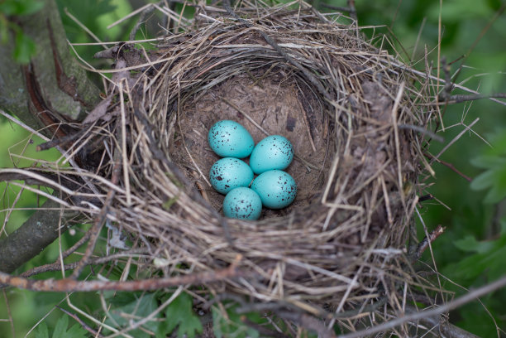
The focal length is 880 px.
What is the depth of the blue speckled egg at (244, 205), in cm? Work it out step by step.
Edges: (222, 204), (262, 204)
Physical span ~ 2.3 cm
Span in the image = 262 - 222 = 40 px
Depth = focal length * physical span / span in the image = 880 * 2.3 / 40 = 50.6 cm
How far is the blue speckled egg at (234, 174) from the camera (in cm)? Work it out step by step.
Edges: (209, 176), (253, 176)
Physical span ~ 2.6 cm
Span in the image = 253 - 209 = 44 px
Depth = focal length * physical span / span in the image = 880 * 2.6 / 44 = 52.0 cm
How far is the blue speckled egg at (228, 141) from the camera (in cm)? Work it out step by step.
Edges: (207, 139), (253, 139)
Physical span ~ 2.7 cm
Span in the image = 253 - 207 = 46 px
Depth = focal length * physical span / span in the image = 880 * 2.7 / 46 = 51.7 cm
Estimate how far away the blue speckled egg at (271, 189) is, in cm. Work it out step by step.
Edges: (251, 188), (297, 188)
Physical span ~ 2.7 cm
Span in the image = 297 - 251 = 46 px
Depth = focal length * physical span / span in the image = 880 * 2.7 / 46 = 51.7 cm
